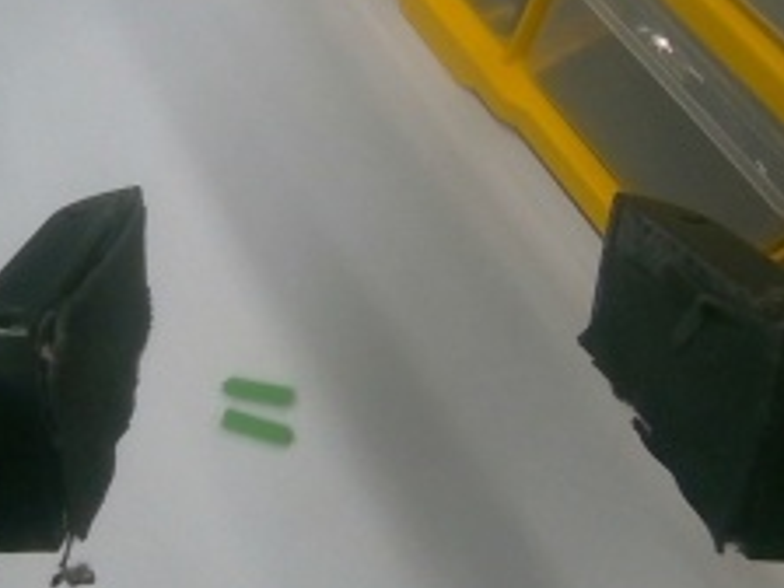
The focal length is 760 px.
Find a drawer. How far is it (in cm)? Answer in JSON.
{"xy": [733, 145], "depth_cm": 21.9}
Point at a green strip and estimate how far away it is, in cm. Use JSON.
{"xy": [239, 421], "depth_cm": 27.3}
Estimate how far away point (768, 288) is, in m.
0.07
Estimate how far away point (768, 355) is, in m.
0.07
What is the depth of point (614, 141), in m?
0.28
